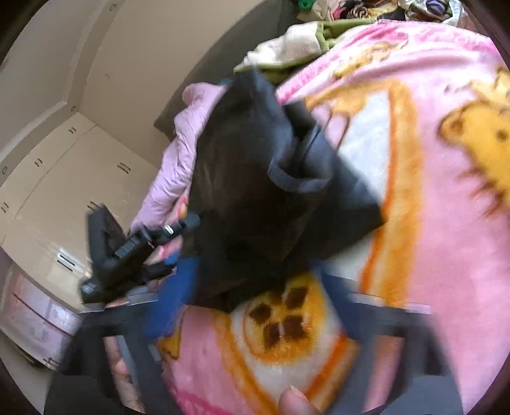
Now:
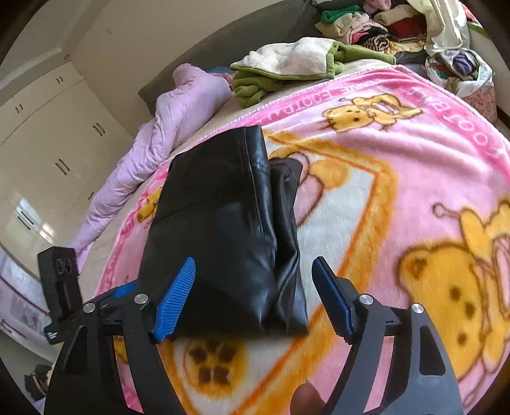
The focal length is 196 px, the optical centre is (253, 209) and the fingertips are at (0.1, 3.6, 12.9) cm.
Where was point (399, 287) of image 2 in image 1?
[450, 146]
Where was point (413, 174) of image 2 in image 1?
[418, 76]
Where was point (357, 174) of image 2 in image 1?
[373, 95]
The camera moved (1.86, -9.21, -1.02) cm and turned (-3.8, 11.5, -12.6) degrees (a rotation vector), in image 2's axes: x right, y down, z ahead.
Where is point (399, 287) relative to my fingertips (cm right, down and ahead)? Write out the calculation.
Match in image 1: (450, 146)
Lens distortion: too large to triangulate
Estimated depth ≈ 12.7 cm
Right of the camera ≈ 12.8 cm
Down from the camera ≈ 6.9 cm
Offset = (right, down, depth) - fingertips = (12.8, 6.9, 12.7) - (0.1, 3.6, 12.9) = (12.7, 3.3, -0.2) cm
Is that point where the fingertips would close? no
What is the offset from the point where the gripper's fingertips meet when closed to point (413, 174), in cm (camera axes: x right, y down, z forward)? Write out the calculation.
Match in image 1: (418, 76)
Lens distortion: too large to triangulate
Estimated depth ≈ 18.4 cm
Right of the camera ≈ 20.2 cm
Down from the camera ≈ -4.4 cm
Offset = (right, down, depth) - fingertips = (20.2, -4.4, 18.4) - (0.1, 3.6, 12.9) = (20.1, -8.0, 5.5) cm
Is that point where the fingertips would close? no
